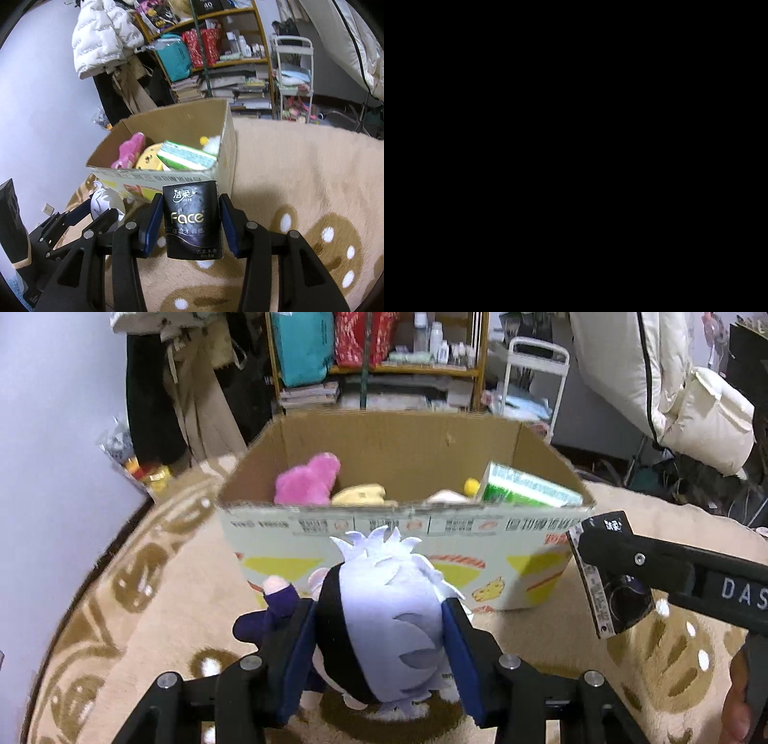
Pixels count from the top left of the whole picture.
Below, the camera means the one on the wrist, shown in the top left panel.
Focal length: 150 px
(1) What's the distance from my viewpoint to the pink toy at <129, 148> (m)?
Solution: 0.286 m
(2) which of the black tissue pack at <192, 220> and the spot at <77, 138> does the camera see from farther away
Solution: the spot at <77, 138>
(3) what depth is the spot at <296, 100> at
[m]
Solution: 0.800 m
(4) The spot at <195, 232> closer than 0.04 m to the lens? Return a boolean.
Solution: false
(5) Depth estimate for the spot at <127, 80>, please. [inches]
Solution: 34.4 in
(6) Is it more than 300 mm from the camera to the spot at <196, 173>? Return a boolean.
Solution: false
